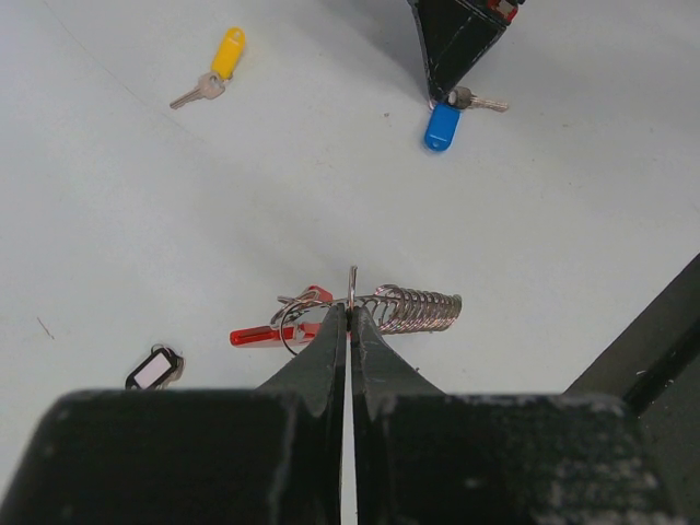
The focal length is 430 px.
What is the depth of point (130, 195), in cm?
37.0
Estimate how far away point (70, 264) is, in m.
0.361
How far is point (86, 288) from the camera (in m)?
0.354
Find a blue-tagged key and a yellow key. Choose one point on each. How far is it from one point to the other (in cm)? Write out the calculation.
Blue-tagged key: pixel (443, 123), depth ~ 34.2 cm
Yellow key: pixel (232, 46), depth ~ 37.5 cm
Gap across the image ~ 19.6 cm
Depth gap = 37.5 - 34.2 = 3.3 cm
Straight-line distance = sqrt(gap across the image**2 + depth gap**2) = sqrt(19.6**2 + 3.3**2) = 19.9 cm
